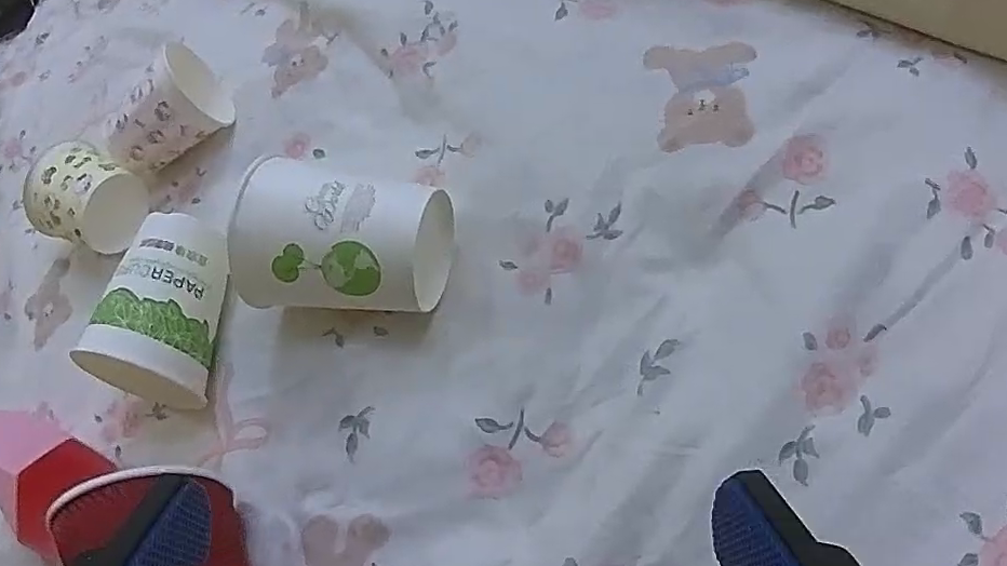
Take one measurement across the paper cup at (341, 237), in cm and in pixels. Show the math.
Physical size ≈ 5.4 cm
Edge pixels: (339, 308), (343, 176)
Size in pixels = √((343 − 339)² + (308 − 176)²) = 132 px
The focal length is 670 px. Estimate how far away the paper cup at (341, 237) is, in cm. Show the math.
Depth = focal length × physical size / size in pixels = 670 × 5.4 / 132 = 27.4 cm
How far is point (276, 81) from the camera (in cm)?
40.7
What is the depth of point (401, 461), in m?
0.263
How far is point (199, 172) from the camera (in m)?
0.400
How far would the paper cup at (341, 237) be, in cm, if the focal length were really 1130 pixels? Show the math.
Depth = focal length × physical size / size in pixels = 1130 × 5.4 / 132 = 46.2 cm
